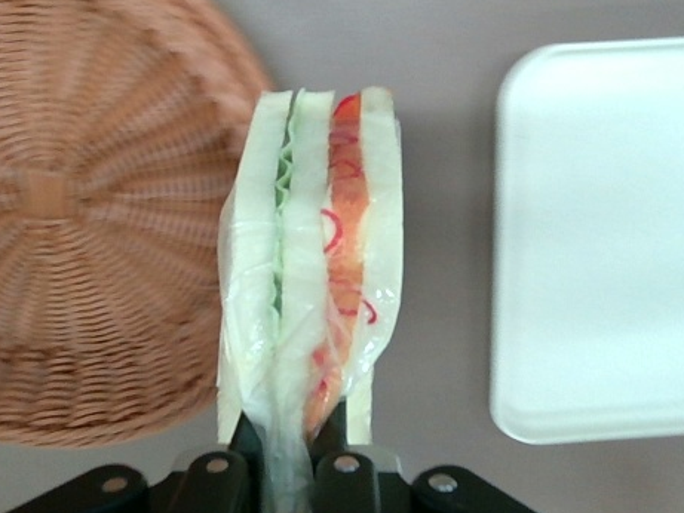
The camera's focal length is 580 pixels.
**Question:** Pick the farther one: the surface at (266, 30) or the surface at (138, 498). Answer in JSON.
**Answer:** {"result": "surface at (266, 30)"}

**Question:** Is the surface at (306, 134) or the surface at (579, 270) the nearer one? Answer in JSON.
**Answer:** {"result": "surface at (306, 134)"}

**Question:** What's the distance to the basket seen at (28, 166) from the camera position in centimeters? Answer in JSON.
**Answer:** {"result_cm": 32.7}

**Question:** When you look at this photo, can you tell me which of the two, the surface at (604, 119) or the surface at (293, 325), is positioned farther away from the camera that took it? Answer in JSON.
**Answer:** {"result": "surface at (604, 119)"}

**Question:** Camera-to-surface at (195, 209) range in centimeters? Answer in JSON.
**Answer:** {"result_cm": 33.8}

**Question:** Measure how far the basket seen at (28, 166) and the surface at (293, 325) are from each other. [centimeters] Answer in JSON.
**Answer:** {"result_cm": 25.7}

